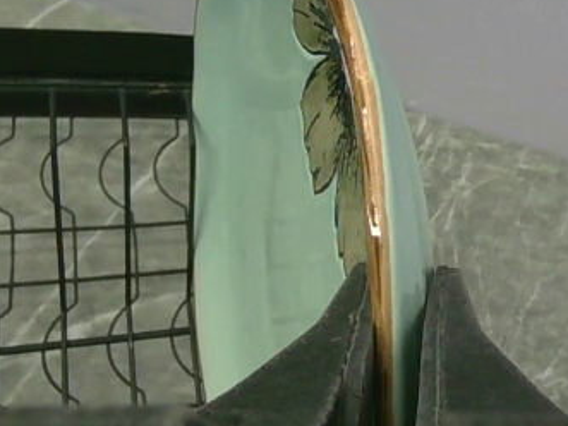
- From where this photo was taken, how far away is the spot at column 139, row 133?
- 58.4cm.
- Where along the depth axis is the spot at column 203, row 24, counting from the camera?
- 23.4cm.
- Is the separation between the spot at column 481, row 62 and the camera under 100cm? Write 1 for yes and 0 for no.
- 1
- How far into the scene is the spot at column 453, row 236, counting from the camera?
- 59.3cm.
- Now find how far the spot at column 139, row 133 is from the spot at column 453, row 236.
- 25.4cm.
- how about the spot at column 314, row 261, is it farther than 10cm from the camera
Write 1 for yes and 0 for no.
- 1
